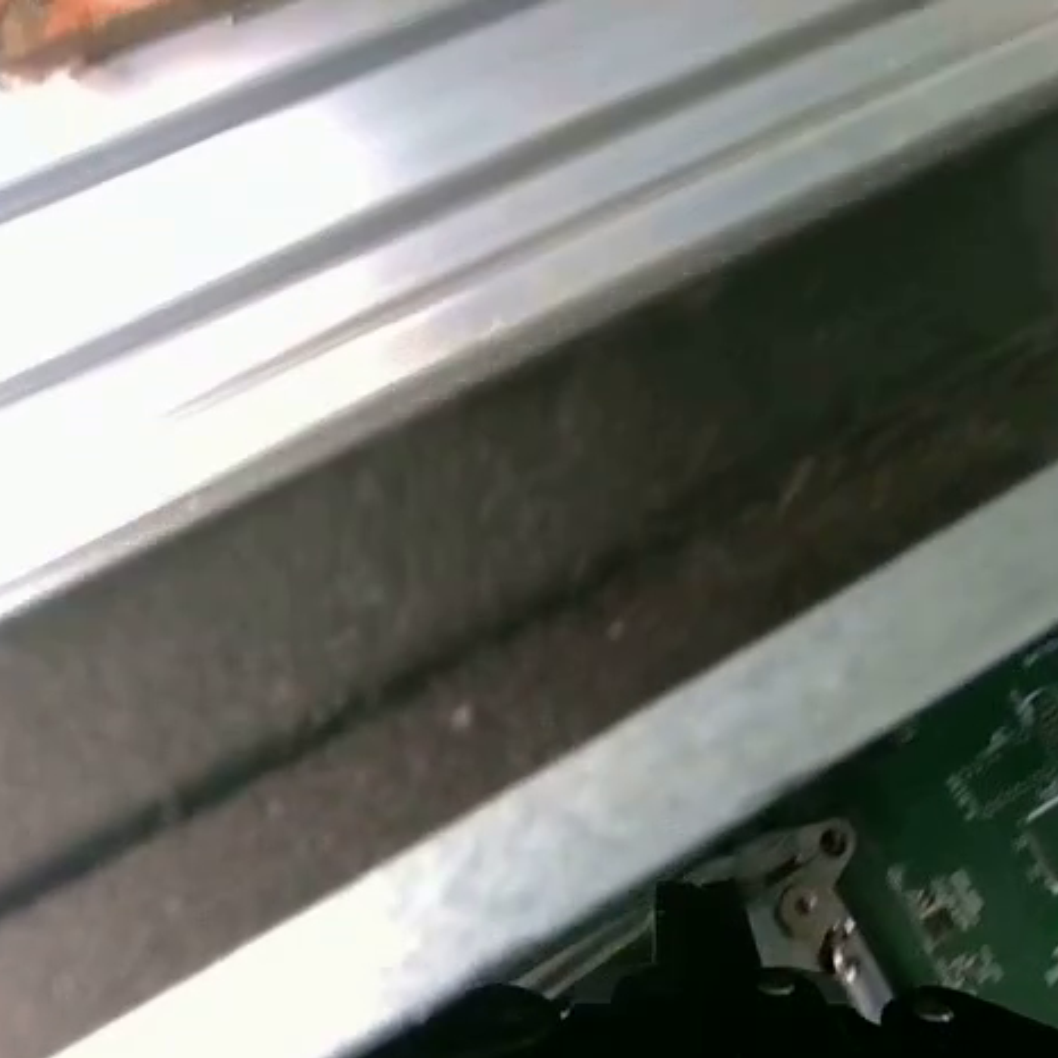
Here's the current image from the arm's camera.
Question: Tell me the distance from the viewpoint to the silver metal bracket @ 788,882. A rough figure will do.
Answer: 174 mm

